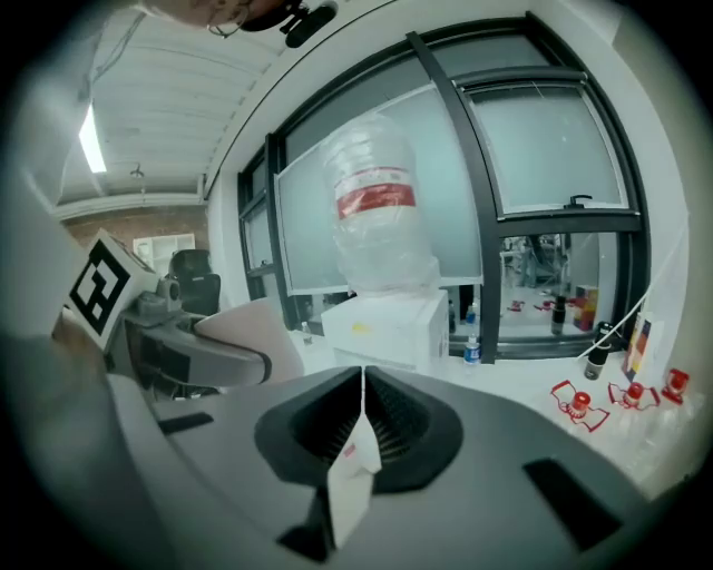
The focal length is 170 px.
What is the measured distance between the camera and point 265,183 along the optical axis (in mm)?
1419

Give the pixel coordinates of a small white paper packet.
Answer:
[351, 480]

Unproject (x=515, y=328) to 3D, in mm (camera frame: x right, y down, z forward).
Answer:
(947, 273, 799)

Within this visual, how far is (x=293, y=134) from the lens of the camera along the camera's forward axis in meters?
1.361

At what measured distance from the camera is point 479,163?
56.8 cm

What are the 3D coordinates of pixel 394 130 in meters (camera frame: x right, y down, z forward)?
(0.087, -0.388, 0.334)

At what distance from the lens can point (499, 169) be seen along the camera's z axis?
0.569 metres

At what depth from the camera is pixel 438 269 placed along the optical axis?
1.330 ft

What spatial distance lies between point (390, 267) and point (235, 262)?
2312mm

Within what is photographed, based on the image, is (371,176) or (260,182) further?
(260,182)

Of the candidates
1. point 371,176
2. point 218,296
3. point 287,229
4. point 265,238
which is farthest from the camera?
point 265,238

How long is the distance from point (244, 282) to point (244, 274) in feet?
0.345

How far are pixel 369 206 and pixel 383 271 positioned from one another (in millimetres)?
151

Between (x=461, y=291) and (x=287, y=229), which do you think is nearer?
(x=461, y=291)

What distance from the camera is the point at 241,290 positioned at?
1972 millimetres

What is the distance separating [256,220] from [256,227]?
82 millimetres

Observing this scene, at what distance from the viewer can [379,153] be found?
13.06 inches

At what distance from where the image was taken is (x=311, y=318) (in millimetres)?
1609
